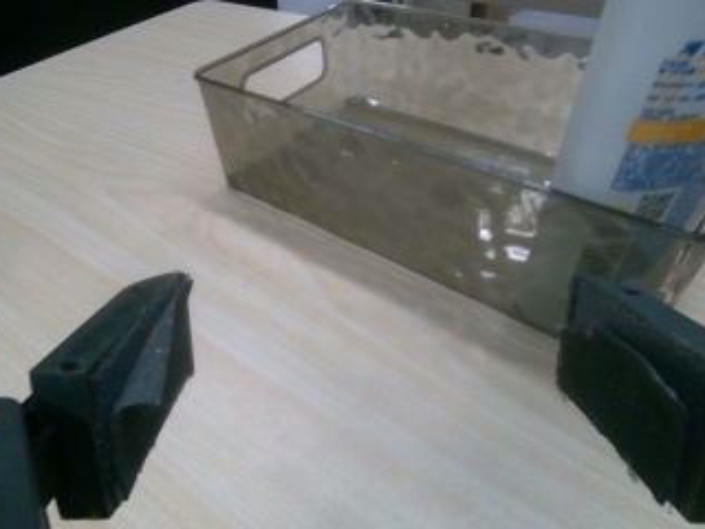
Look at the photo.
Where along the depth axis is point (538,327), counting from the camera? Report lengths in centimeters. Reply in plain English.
From the viewpoint of this photo, point (538,327) is 22.4 cm away.
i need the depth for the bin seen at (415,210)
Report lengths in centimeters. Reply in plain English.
The camera is separated from the bin seen at (415,210) by 22.6 cm.
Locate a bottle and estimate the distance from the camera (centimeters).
(670,100), 14.4 cm
